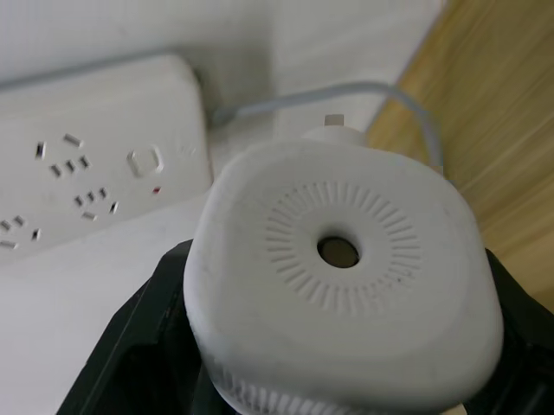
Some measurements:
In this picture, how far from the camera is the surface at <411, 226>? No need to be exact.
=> roughly 0.07 m
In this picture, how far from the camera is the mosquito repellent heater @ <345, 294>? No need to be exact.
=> roughly 0.06 m
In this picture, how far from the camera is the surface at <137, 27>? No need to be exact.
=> roughly 0.15 m
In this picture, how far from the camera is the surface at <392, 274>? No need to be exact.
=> roughly 0.06 m
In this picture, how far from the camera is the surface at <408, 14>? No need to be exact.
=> roughly 0.22 m
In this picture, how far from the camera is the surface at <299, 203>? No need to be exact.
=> roughly 0.07 m
